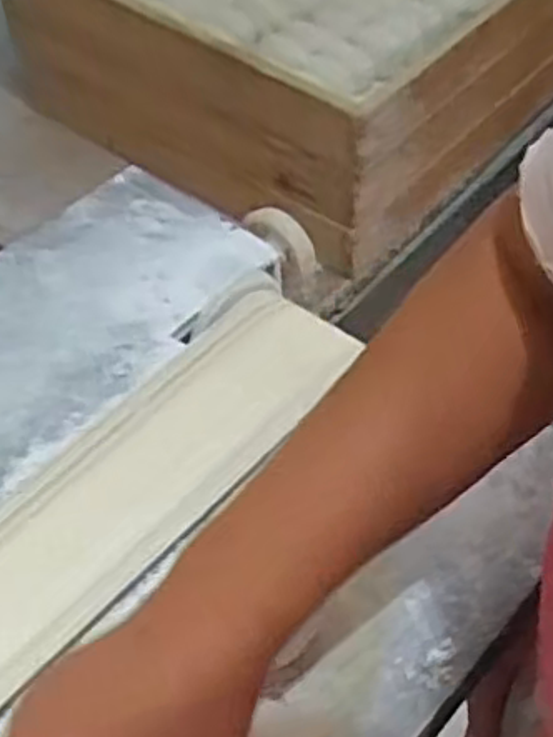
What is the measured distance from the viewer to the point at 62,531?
0.487 m

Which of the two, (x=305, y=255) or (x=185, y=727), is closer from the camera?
(x=185, y=727)

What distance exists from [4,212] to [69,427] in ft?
2.579

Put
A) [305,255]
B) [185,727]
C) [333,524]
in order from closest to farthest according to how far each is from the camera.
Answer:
[185,727], [333,524], [305,255]

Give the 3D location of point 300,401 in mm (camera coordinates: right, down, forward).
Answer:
(14, 19, 533)

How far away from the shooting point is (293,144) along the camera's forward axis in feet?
3.649

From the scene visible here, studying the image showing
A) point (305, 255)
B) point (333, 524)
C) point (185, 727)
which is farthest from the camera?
point (305, 255)

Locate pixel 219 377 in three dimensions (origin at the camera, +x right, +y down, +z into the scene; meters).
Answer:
(-0.032, 0.007, 0.547)

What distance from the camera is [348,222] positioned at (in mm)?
1139

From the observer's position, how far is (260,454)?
0.509m

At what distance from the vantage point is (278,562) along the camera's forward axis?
32.5cm

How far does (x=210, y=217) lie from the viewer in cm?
66.1

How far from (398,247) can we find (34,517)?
834mm

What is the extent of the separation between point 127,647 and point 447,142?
1.019 meters

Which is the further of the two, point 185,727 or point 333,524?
point 333,524

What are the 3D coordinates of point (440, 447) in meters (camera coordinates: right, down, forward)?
(0.064, 0.031, 0.365)

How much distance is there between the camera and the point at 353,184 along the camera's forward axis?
1.095m

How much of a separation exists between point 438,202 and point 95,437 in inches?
33.56

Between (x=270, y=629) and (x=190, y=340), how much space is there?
29.3cm

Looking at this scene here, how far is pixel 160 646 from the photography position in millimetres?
311

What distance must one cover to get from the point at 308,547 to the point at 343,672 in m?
0.129

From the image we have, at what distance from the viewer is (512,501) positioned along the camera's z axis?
1.608 ft
